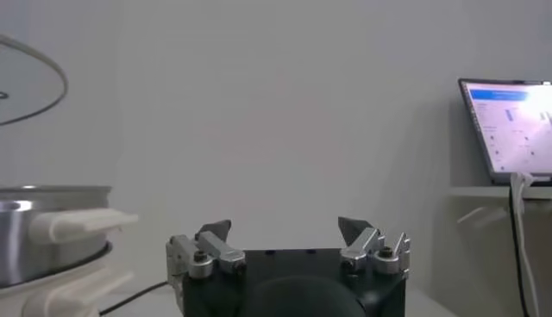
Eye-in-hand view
i need the depth for point column 272, row 71
about 66.4 cm

Given point column 79, row 271 and point column 231, row 46, return the one closer to the camera.
point column 79, row 271

In this image, which is closer: point column 150, row 144 or point column 394, row 83?
point column 150, row 144

In the actual world, point column 191, row 90 is how far from point column 271, row 18?
about 25.5 cm

Give the depth of point column 271, row 18 relative to the camera.
about 67.3 cm

Less than 31 cm from the camera: is that where point column 191, row 90 is? Yes or no?
no

Give me the direct distance from point column 150, row 144 to point column 394, row 83.
about 59.5 cm

In the actual world, point column 272, row 71 is how far from point column 231, row 46?
about 10.8 cm

